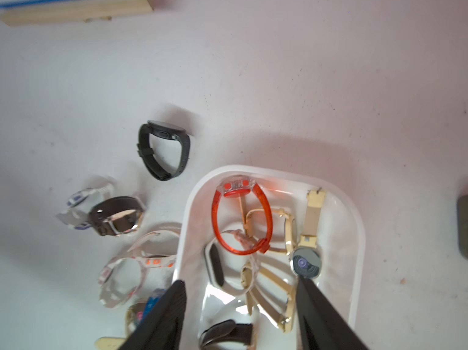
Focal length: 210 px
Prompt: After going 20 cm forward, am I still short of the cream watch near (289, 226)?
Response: no

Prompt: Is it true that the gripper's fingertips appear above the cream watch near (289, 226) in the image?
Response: no

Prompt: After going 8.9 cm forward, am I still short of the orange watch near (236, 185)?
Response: yes

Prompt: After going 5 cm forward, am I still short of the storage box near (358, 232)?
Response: yes

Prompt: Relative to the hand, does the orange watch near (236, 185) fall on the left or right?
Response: left

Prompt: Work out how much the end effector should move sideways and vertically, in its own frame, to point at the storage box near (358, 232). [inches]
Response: right by 3.8 in, then down by 1.3 in

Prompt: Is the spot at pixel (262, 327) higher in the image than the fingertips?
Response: no

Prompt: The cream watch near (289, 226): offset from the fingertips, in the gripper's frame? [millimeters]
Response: right by 47 mm, then down by 57 mm, then forward by 110 mm

